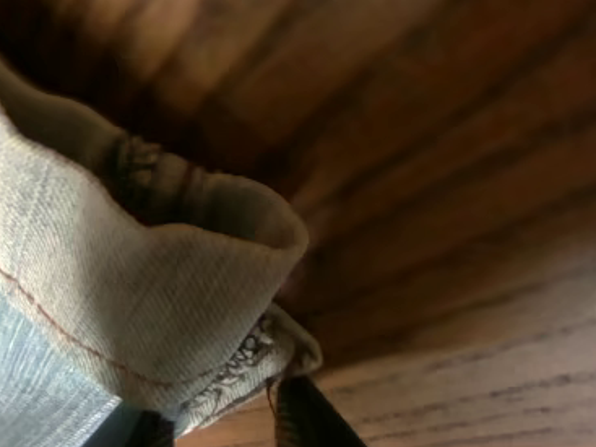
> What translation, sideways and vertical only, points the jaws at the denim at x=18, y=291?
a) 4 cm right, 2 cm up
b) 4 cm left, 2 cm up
b)
